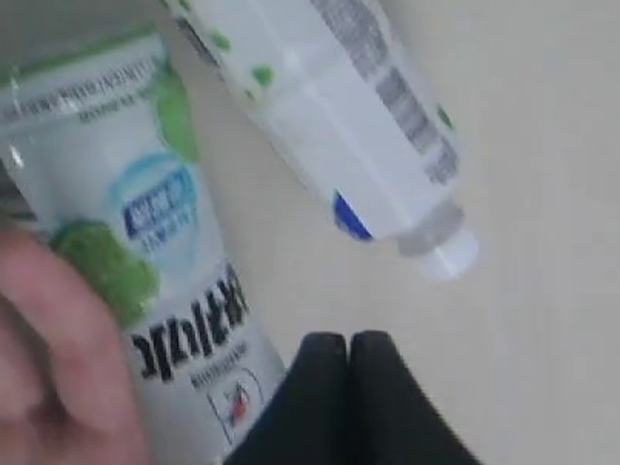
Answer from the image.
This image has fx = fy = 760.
Q1. Kindly provide the distance between point (422, 307) and the green-dot-label bottle at (302, 54). Use cm.
A1. Around 15.5 cm.

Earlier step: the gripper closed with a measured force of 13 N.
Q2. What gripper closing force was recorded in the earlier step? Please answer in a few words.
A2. 13 N

Q3. Which is nearer in depth, point (422, 307) or point (111, 123)?
A3. Point (111, 123).

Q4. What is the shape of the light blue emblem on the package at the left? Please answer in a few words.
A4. Round, like a circle

Q5. Next, the distance between point (8, 119) and point (162, 231). Use cm.
A5. Around 5.5 cm.

Q6. So how far away from us is point (616, 328) in this picture, in cm?
A6. Around 40.1 cm.

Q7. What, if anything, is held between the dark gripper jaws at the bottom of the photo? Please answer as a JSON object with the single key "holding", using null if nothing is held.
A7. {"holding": null}

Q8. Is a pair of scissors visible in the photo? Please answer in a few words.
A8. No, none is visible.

